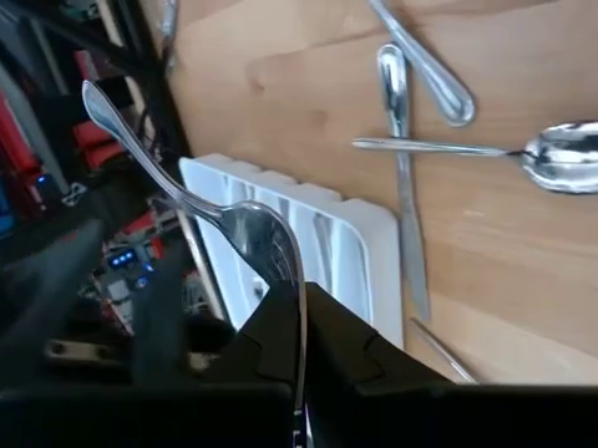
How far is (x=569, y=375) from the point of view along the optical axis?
259mm

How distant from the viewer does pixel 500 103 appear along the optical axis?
21.7 cm

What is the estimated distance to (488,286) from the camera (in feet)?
0.909

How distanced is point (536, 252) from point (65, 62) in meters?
0.920

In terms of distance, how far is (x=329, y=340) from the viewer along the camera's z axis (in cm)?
7.3

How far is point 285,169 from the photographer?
40.5 cm

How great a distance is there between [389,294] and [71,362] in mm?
232

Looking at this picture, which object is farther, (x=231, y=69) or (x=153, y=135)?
(x=153, y=135)

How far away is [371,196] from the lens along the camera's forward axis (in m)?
0.323

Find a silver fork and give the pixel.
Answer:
[147, 163]

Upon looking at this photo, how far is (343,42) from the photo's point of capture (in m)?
0.277

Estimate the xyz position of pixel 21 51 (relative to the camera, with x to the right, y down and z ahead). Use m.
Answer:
(-0.590, -0.368, 0.807)

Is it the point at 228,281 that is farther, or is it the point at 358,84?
the point at 228,281

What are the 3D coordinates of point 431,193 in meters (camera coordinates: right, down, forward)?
(0.088, -0.020, 0.278)

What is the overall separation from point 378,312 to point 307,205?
0.100 metres

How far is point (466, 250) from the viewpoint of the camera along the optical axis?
0.276m

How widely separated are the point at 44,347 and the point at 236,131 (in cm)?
33.5

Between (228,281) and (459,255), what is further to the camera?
(228,281)
